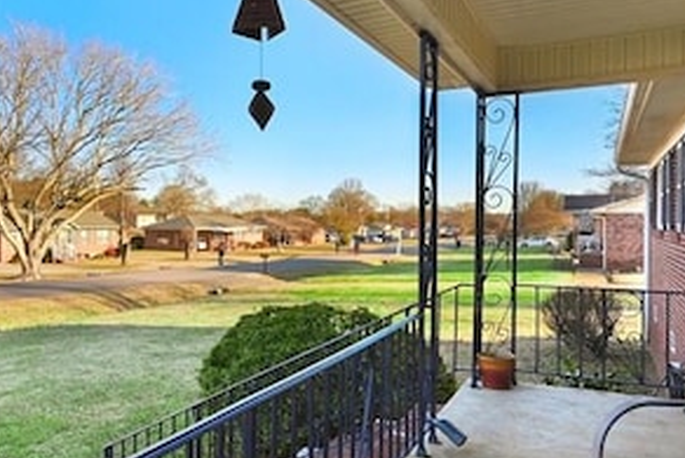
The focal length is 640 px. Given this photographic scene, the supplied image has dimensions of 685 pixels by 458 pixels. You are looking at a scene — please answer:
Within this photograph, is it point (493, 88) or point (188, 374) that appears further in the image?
point (188, 374)

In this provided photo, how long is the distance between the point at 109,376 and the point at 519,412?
20.8 feet

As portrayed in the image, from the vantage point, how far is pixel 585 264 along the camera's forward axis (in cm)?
2705

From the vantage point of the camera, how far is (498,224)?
6.70 meters

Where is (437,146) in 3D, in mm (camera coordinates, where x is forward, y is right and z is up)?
(4037, 536, 499)

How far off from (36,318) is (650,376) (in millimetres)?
11669

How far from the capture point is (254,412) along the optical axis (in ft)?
5.21

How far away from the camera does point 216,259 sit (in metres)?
34.5

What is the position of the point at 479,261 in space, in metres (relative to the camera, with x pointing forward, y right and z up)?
(5.18, 1.00, -0.25)

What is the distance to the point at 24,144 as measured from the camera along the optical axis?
782 inches

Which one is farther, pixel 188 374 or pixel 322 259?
pixel 322 259

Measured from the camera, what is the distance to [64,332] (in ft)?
39.6

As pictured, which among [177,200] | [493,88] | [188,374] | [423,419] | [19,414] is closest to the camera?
[423,419]

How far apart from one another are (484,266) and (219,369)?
2.25 m

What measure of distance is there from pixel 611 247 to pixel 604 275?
177 cm

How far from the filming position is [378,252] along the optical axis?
3999cm

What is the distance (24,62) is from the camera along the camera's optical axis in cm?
1894

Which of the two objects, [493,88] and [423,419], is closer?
[423,419]

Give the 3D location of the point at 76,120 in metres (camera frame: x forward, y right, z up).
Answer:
(20.64, -9.16, 3.69)

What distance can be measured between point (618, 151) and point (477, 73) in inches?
246

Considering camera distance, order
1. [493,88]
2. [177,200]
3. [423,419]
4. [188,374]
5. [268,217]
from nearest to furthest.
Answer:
[423,419], [493,88], [188,374], [177,200], [268,217]

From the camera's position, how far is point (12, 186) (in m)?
20.5

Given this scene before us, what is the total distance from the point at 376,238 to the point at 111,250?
55.8 ft
